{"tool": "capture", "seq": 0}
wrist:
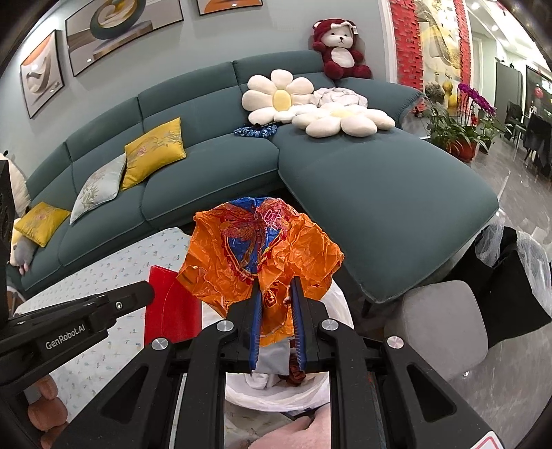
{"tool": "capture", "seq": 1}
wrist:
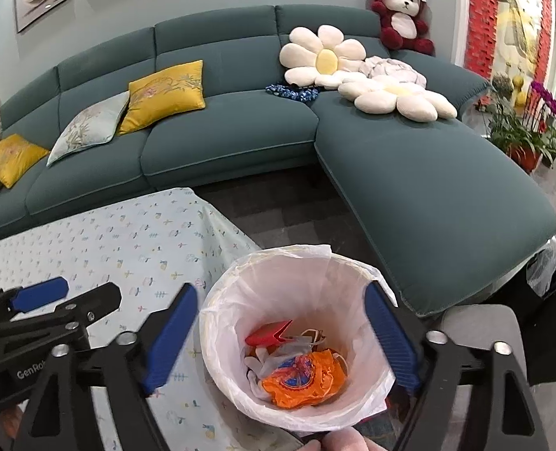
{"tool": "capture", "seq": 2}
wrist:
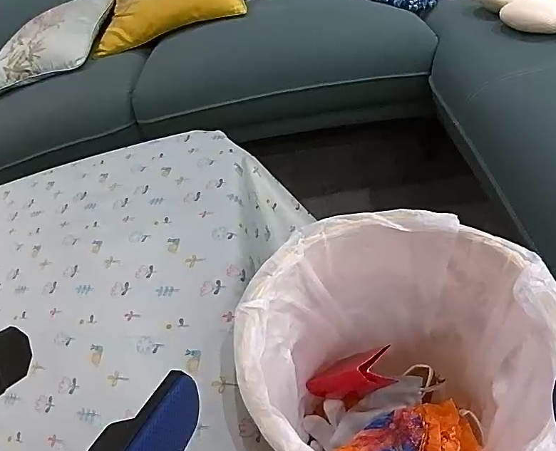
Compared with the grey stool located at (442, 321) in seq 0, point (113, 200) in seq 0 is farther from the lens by 488 millimetres.
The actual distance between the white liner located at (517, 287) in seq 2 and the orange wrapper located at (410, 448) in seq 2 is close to 173 millimetres.
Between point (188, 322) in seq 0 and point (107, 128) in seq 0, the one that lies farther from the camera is point (107, 128) in seq 0.
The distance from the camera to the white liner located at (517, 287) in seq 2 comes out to 310 millimetres.
